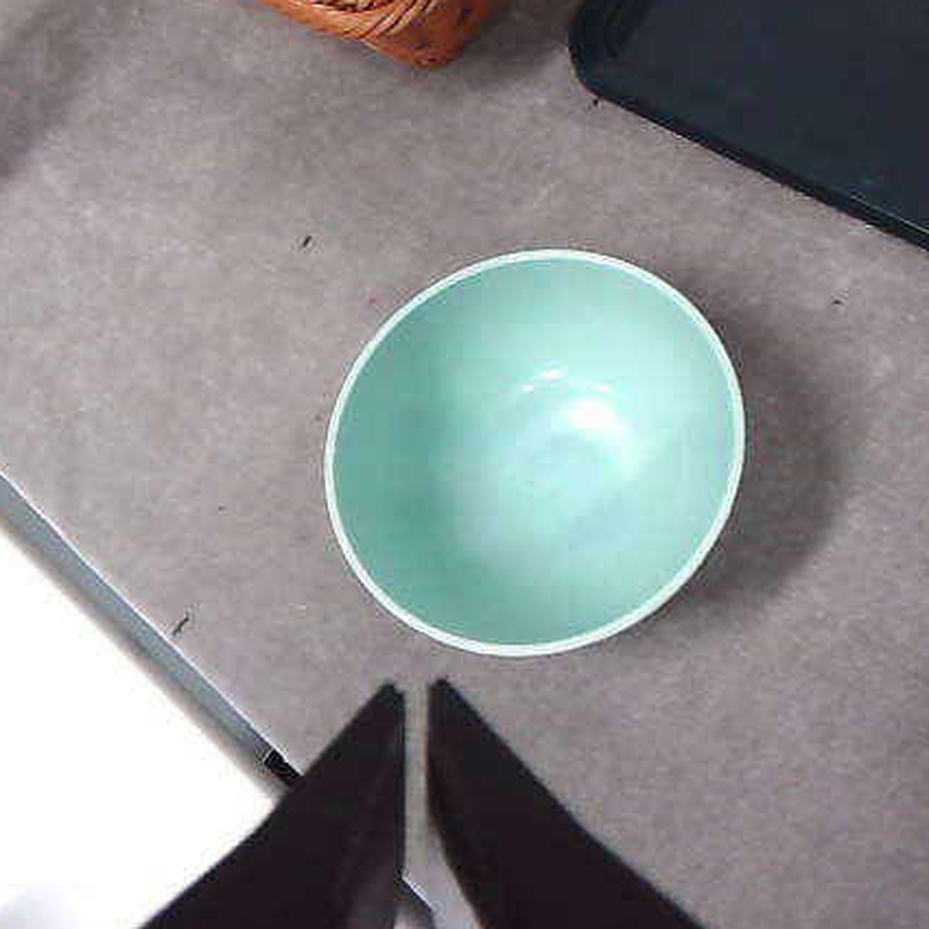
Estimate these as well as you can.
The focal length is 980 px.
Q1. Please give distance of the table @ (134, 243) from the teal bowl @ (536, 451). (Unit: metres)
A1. 0.210 metres

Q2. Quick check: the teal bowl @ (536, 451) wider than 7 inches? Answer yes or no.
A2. no

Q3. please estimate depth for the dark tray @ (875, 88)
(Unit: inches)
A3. 12.8 inches

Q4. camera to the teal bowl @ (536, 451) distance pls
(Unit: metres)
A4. 0.329 metres

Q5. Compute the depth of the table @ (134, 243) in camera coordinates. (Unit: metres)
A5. 0.426 metres

